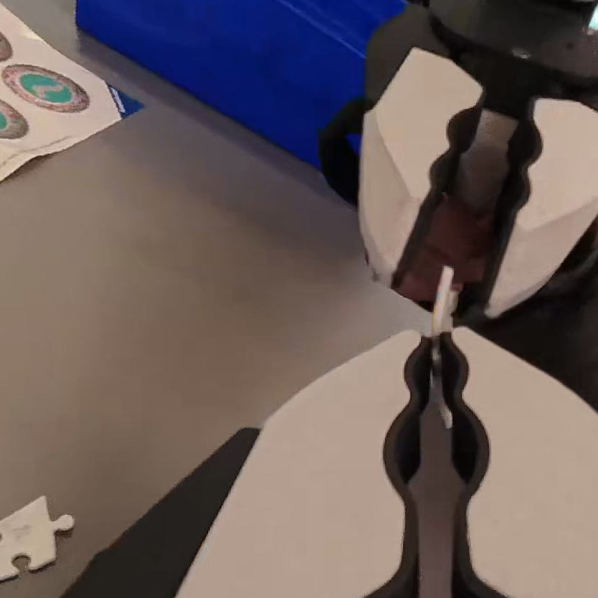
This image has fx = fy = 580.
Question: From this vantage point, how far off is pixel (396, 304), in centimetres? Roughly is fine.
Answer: roughly 43 cm

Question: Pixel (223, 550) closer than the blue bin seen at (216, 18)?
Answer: yep

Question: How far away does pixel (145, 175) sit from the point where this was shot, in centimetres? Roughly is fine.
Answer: roughly 42 cm

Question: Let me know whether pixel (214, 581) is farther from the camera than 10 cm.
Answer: nope

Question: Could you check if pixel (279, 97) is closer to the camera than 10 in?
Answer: nope

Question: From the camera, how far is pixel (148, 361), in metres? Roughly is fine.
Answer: roughly 0.31 m

